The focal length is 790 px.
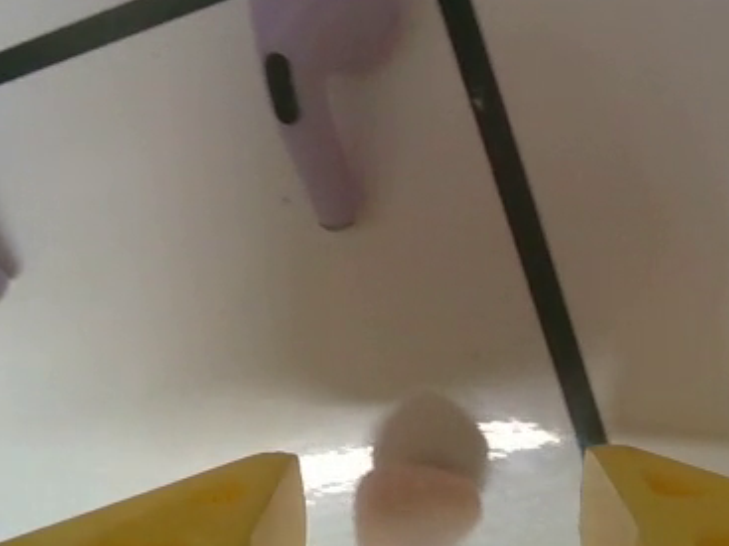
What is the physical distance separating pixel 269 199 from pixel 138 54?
0.024 metres

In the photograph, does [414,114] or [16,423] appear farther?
[16,423]

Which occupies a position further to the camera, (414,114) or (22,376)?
(22,376)

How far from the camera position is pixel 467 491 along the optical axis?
10.4 cm

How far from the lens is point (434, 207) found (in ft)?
0.317

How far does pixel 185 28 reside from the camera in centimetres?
9.6

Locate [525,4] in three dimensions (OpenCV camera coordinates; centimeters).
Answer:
(1.8, -3.1, 8.6)

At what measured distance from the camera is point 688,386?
9.8 centimetres

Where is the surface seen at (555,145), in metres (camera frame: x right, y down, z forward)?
(0.023, -0.015, 0.091)

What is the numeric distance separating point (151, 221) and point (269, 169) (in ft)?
0.060

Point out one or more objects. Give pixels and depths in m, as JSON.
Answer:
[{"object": "lavender earbud", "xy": [322, 74], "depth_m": 0.084}]

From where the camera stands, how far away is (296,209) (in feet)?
0.331

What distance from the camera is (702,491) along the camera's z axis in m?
0.077

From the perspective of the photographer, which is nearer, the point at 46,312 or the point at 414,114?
the point at 414,114

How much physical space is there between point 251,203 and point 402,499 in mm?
43

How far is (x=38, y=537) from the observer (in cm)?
7.5

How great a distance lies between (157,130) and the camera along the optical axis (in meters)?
0.101

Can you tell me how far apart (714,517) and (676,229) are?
34 millimetres
